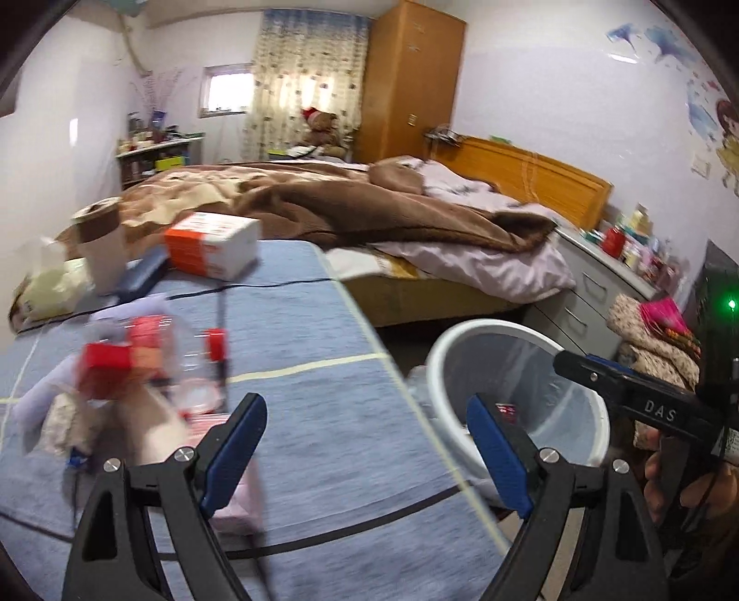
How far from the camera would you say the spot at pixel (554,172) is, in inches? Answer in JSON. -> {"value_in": 39.7}
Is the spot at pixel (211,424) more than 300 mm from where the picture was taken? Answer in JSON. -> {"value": false}
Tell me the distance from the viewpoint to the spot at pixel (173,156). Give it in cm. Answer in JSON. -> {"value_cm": 167.4}
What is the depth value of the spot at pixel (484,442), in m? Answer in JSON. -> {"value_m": 0.092}
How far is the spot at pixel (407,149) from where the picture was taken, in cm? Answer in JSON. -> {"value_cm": 183.3}
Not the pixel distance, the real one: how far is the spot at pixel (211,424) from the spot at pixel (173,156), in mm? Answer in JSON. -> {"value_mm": 2567}
